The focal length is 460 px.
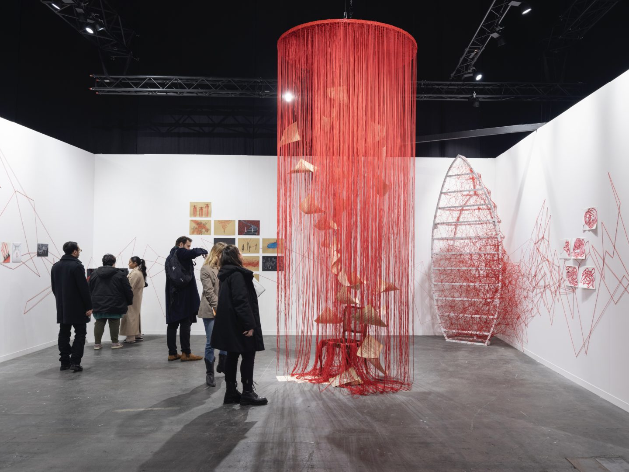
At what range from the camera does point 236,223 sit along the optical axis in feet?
22.1

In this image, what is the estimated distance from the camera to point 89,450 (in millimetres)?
2638

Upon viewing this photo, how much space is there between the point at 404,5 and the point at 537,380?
5821 mm

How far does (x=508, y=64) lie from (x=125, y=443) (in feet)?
23.8

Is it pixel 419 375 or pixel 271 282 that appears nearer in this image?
pixel 419 375

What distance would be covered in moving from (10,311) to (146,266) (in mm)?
1844

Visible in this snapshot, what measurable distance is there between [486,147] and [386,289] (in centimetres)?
483

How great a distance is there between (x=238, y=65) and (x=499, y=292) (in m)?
5.10

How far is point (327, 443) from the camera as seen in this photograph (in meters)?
2.80

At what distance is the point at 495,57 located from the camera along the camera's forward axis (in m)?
7.39

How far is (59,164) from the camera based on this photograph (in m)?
5.84

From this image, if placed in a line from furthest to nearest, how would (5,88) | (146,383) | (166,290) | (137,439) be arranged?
(5,88) > (166,290) > (146,383) > (137,439)

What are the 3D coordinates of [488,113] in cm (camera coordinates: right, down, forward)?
(278, -197, 757)

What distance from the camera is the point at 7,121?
16.1ft

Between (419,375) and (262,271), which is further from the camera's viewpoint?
(262,271)

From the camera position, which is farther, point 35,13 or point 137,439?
point 35,13

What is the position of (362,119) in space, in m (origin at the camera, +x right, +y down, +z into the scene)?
(0.38, -0.93, 3.72)

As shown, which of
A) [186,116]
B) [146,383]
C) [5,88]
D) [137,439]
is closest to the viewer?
[137,439]

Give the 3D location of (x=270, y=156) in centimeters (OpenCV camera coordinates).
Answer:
(-64, -115, 676)

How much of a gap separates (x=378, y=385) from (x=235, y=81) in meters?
4.74

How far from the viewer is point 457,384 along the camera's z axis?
4.16 m

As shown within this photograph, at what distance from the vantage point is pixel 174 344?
4.91 metres

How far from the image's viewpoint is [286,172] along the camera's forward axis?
398cm
